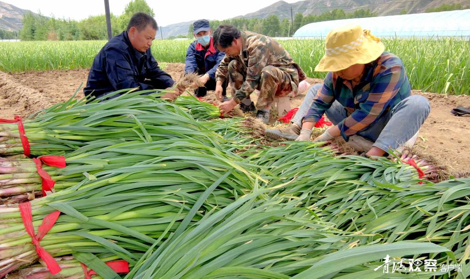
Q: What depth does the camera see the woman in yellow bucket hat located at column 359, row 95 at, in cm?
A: 196.4 cm
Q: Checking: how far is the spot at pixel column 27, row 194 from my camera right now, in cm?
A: 127.5 cm
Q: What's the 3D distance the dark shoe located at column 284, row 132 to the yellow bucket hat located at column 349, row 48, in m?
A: 0.622 m
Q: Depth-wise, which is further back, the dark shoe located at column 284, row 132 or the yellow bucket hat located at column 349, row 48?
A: the dark shoe
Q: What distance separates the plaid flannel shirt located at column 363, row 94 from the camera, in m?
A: 1.941 m
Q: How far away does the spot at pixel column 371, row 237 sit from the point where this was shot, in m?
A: 1.196 m
